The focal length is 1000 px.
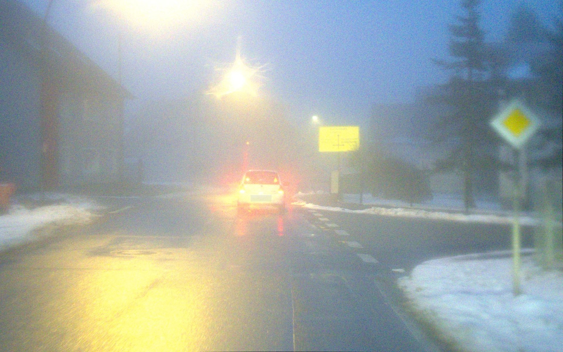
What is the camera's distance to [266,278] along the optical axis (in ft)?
44.7

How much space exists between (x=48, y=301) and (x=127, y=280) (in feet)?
6.82

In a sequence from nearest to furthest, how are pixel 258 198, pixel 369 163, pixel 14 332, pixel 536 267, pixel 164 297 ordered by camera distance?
pixel 14 332 < pixel 164 297 < pixel 536 267 < pixel 258 198 < pixel 369 163

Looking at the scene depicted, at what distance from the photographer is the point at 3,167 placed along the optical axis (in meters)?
28.6

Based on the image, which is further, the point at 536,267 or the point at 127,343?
the point at 536,267

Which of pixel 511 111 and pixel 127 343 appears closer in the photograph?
pixel 127 343

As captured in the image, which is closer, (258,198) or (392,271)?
(392,271)

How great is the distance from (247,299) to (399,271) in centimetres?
483

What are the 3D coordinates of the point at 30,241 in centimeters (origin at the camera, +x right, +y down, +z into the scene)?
(-492, 135, 1987)

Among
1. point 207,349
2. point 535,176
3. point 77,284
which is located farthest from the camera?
point 535,176

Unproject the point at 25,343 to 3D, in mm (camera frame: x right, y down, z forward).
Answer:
(-2153, 1436, 8492)

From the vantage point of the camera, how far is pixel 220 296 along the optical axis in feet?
38.6

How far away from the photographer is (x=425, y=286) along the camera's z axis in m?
13.1

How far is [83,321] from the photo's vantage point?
9.66 metres

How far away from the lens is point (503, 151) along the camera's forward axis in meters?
10.7

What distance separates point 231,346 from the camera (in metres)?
8.38

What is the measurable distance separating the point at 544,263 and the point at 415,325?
14.5ft

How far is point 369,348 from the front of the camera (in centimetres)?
847

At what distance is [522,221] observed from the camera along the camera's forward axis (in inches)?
1249

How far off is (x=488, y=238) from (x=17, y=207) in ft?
58.8

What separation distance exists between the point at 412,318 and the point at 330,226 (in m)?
58.1

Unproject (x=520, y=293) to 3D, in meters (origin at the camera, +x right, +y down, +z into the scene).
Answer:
(2.82, 1.40, 11.75)

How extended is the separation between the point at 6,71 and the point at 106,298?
38.4m
